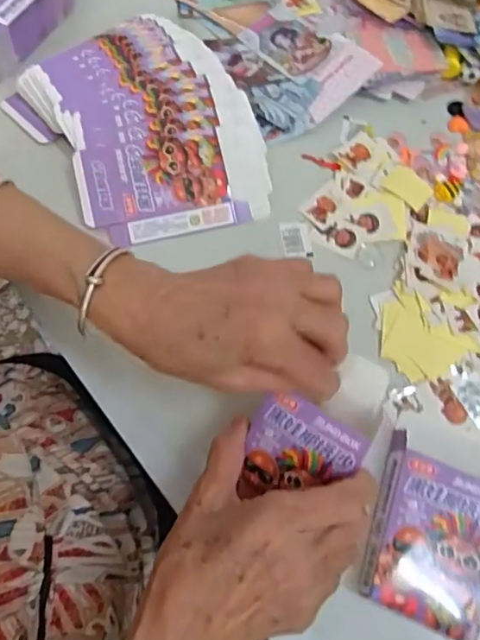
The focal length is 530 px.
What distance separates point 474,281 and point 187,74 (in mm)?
291

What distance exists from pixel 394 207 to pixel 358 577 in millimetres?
271

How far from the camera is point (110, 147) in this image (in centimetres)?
42.0

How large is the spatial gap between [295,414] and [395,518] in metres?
0.10

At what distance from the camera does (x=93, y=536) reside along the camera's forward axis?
15.20 inches

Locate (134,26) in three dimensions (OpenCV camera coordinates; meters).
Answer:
(-0.096, -0.268, 0.444)

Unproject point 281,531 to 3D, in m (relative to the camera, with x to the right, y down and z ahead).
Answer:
(0.020, 0.099, 0.283)

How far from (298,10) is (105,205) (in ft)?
0.95

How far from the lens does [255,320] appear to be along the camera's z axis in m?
0.27

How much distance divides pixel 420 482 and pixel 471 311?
134mm

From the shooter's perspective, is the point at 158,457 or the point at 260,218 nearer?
the point at 158,457

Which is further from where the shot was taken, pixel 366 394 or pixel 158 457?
pixel 158 457

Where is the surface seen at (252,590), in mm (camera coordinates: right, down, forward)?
(5, 127, 287)

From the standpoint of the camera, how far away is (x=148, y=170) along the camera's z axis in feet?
1.39

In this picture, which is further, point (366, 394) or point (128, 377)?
point (128, 377)

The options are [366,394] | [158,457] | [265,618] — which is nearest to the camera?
[265,618]

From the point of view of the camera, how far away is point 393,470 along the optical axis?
1.238ft

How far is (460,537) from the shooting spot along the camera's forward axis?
35.9 centimetres

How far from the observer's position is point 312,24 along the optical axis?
19.48 inches

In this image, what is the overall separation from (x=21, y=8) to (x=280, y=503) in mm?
449

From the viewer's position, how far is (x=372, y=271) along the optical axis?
0.43m

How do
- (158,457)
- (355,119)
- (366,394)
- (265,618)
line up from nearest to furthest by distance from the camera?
1. (265,618)
2. (366,394)
3. (158,457)
4. (355,119)

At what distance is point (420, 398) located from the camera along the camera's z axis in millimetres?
402
